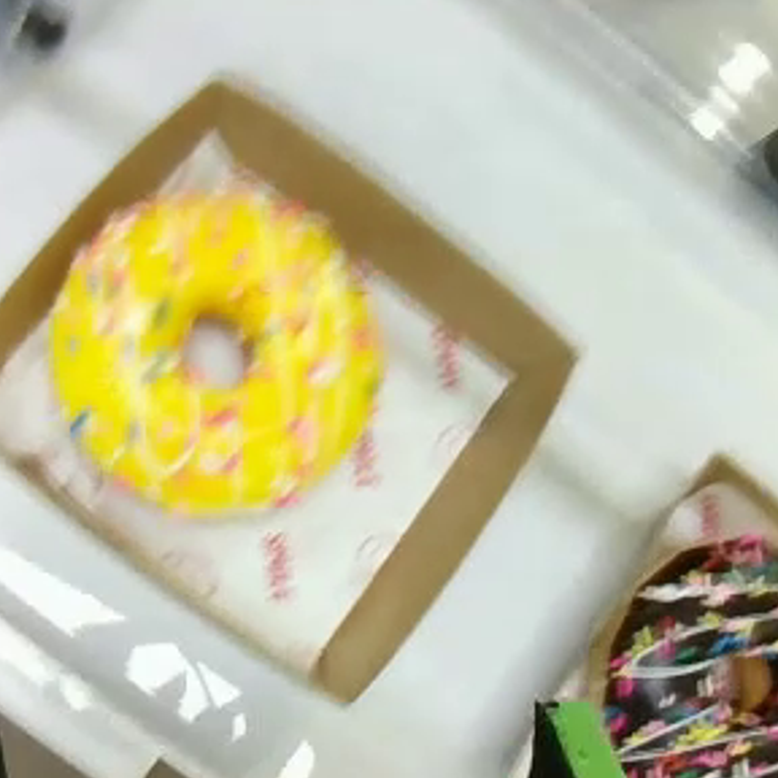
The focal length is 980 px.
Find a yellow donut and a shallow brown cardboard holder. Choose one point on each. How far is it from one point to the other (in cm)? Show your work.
Yellow donut: at (249, 257), depth ≈ 26.3 cm
Shallow brown cardboard holder: at (374, 225), depth ≈ 29.7 cm
Difference across the image ≈ 3.9 cm
Depth difference = 29.7 − 26.3 = 3.4 cm
Straight-line distance = √(difference across the image² + depth difference²) = √(3.9² + 3.4²) = 5.2 cm
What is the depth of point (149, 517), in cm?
27.6
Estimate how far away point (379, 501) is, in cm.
29.7
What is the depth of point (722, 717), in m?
0.270
